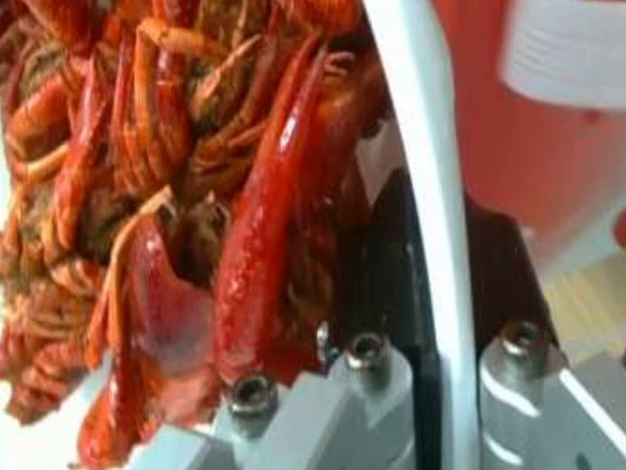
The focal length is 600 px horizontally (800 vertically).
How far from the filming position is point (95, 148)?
0.438ft

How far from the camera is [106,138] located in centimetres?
13.2

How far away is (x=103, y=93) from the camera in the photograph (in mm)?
133

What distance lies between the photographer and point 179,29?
0.400ft

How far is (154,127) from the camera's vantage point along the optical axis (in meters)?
0.126

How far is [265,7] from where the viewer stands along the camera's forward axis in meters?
0.121

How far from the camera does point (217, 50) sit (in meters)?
0.122

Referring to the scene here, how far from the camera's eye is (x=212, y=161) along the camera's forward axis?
0.129 metres

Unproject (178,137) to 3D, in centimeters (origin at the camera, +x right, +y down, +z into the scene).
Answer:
(-2.8, -1.6, 12.7)

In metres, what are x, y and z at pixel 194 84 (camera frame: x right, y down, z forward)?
(-0.024, -0.023, 0.124)

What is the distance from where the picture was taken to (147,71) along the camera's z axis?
125 mm
